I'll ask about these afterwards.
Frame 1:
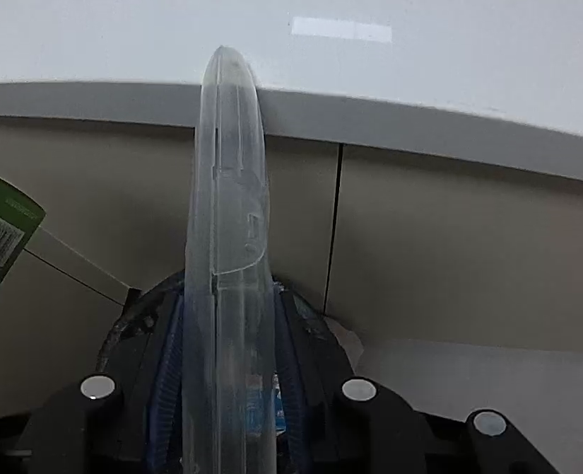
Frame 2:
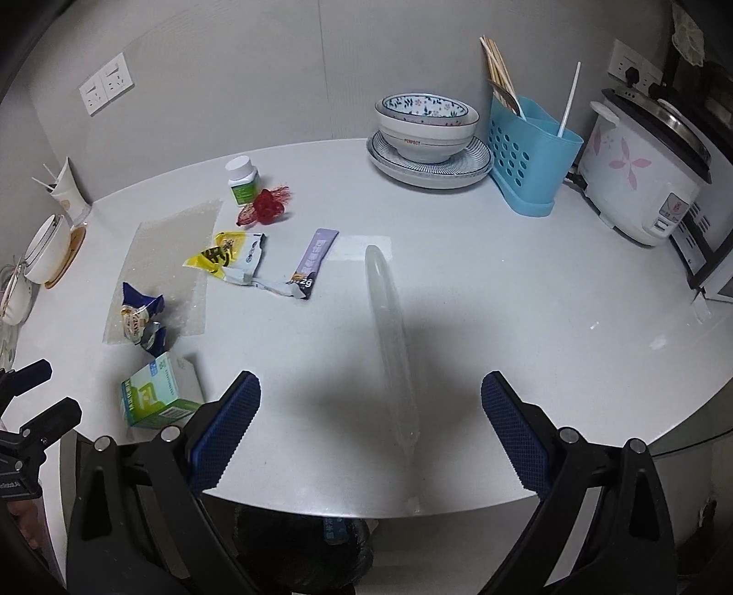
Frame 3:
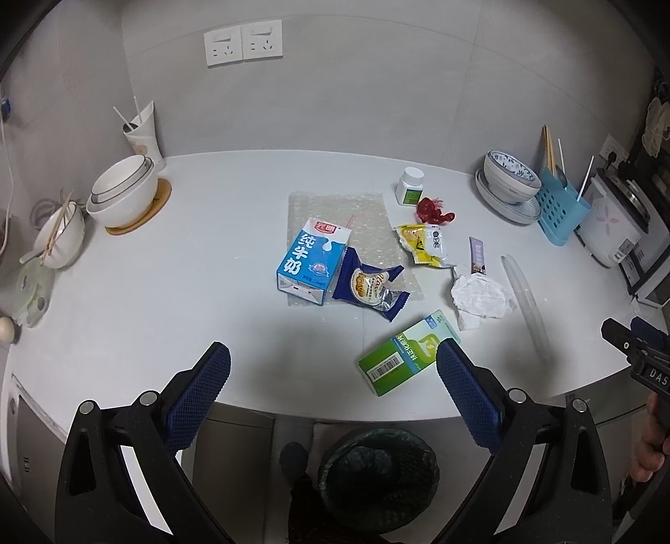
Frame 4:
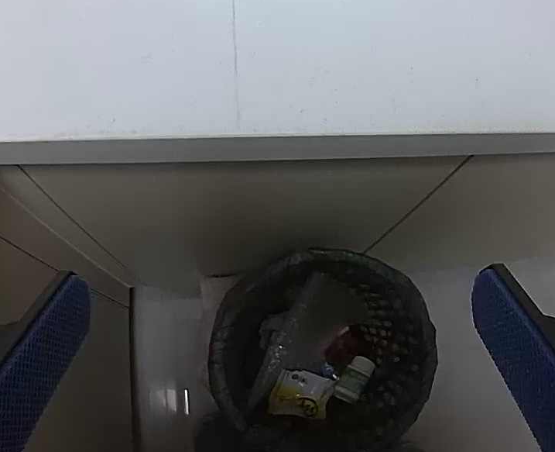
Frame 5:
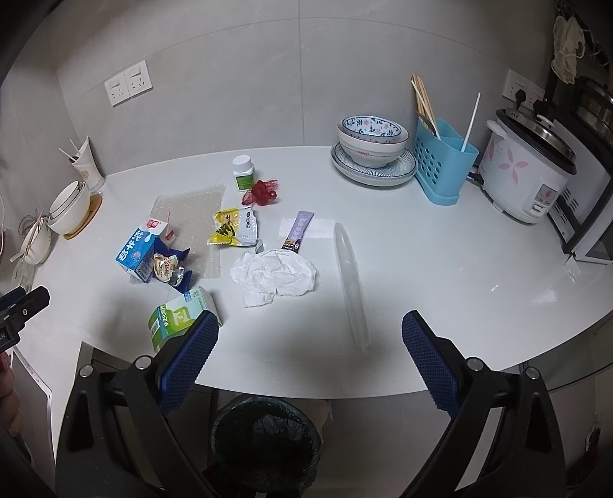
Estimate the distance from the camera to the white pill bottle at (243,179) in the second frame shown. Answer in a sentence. I'd estimate 13 in.
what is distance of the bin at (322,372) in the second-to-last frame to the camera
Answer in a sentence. Its depth is about 29 in.
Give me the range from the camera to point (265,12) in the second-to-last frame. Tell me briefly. About 12 in from the camera.
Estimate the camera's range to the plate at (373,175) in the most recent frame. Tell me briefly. About 17 in from the camera.
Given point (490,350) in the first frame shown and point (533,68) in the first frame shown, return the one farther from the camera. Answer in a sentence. Point (490,350) in the first frame shown is more distant.
